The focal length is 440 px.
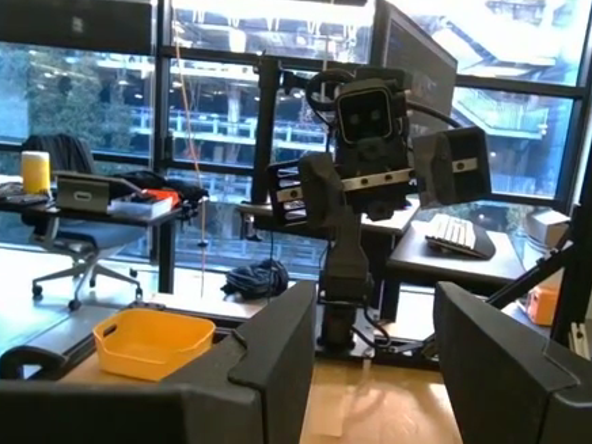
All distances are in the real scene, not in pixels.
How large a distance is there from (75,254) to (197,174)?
3.475 feet

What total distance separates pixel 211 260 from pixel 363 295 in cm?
305.7

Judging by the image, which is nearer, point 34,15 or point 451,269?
point 451,269

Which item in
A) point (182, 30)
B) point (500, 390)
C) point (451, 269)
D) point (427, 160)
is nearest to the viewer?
point (500, 390)

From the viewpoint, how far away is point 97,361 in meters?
0.65

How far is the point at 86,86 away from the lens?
3613 millimetres

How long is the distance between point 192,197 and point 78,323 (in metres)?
1.05

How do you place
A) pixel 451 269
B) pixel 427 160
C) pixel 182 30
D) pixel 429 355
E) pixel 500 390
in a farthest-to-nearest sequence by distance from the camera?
pixel 182 30 → pixel 451 269 → pixel 429 355 → pixel 427 160 → pixel 500 390

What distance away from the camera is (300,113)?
3.31m

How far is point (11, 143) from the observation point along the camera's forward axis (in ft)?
12.36

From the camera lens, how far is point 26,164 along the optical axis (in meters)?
2.20

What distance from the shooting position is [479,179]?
0.38 m

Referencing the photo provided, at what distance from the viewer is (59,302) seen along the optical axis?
9.647 ft

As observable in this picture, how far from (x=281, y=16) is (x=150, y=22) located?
981 millimetres

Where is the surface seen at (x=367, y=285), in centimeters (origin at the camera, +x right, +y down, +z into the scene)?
(11.7, 10.3, 70.2)

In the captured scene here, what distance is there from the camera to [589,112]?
2865 mm

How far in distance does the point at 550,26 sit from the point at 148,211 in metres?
2.97

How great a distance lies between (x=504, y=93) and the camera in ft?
10.17

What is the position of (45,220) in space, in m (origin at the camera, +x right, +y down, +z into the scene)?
(-1.523, -0.007, 2.824)

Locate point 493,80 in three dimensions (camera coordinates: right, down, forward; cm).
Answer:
(144.7, -103.4, 308.5)

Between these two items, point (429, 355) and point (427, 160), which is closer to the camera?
point (427, 160)

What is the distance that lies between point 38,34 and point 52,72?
0.911 feet

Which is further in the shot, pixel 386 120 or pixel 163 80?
pixel 163 80
